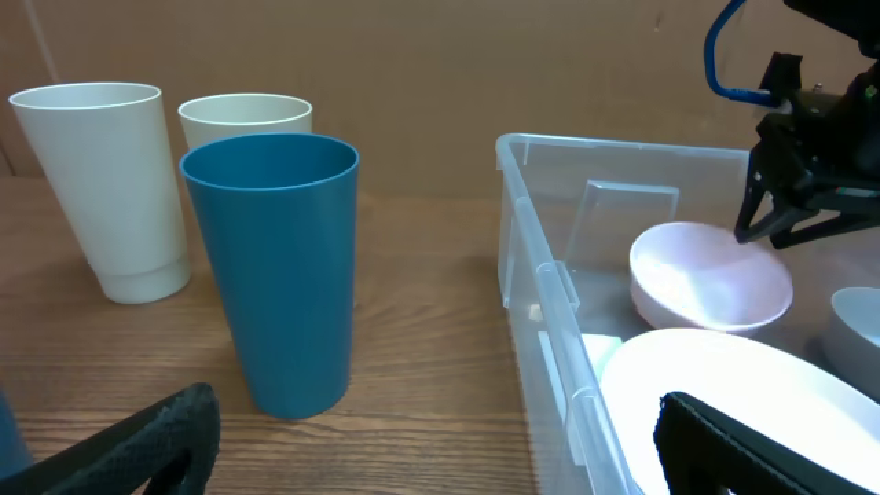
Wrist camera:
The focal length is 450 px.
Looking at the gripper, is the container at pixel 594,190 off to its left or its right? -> right
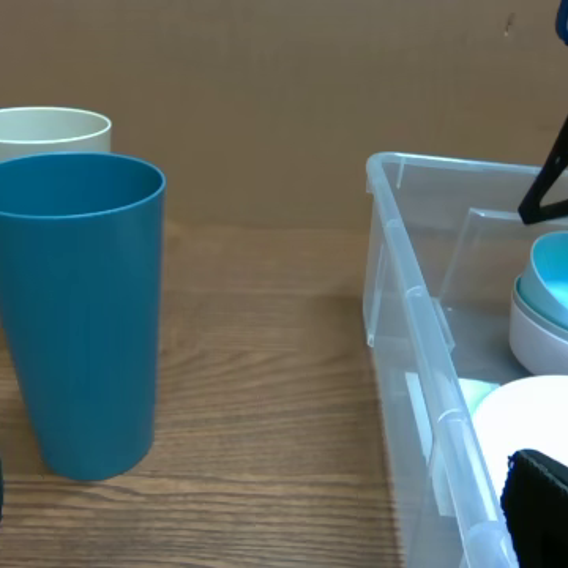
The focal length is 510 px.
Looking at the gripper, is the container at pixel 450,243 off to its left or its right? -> right
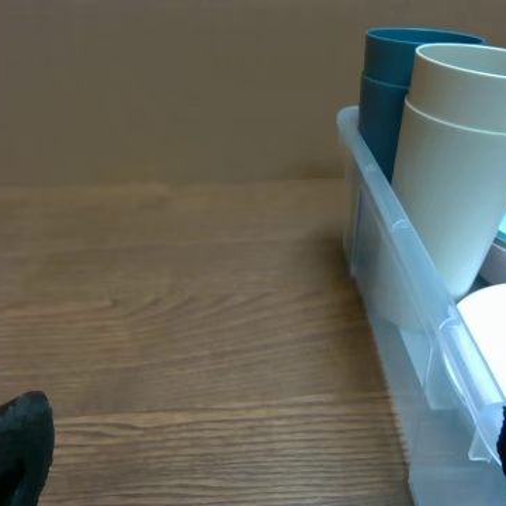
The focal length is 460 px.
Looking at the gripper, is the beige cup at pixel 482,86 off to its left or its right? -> right
